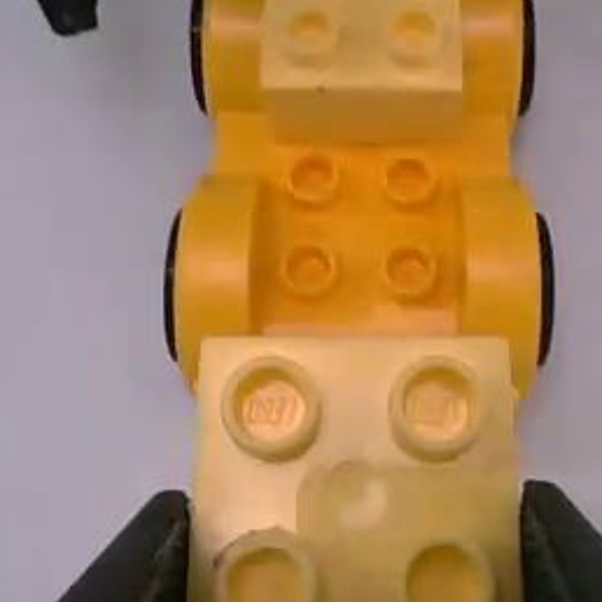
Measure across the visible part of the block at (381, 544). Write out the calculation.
Actual size ≈ 3.0 cm
Edges: (192, 544), (516, 544)
Apparent size = 516 - 192 = 324 px
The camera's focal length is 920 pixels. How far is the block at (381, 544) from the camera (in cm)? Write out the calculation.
Distance = focal length · actual size / apparent size = 920 · 3.0 / 324 = 8.5 cm
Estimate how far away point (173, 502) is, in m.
0.088
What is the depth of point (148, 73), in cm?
18.8
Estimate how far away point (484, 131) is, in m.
0.157
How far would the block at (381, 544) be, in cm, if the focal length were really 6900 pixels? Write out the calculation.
Distance = focal length · actual size / apparent size = 6900 · 3.0 / 324 = 63.9 cm
